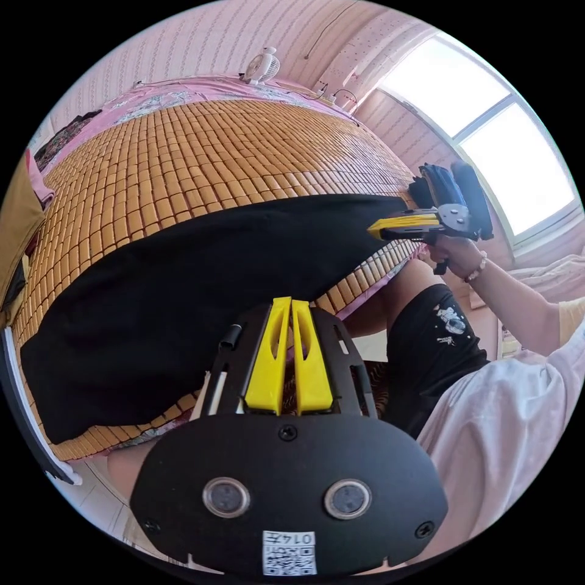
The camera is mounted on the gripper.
Q: Is distance camera to the spot at pixel (413, 315) smaller than 0.2 m? (yes/no)
A: No.
Q: Is distance camera to the spot at pixel (308, 227) smaller than 0.1 m? (yes/no)
A: No.
Q: Is distance camera to the spot at pixel (398, 356) smaller than 0.6 m? (yes/no)
A: Yes.
Q: Is distance camera to the spot at pixel (348, 250) smaller than 0.39 m? (yes/no)
A: Yes.
Q: Is distance camera to the spot at pixel (324, 403) smaller than 0.1 m? (yes/no)
A: Yes.
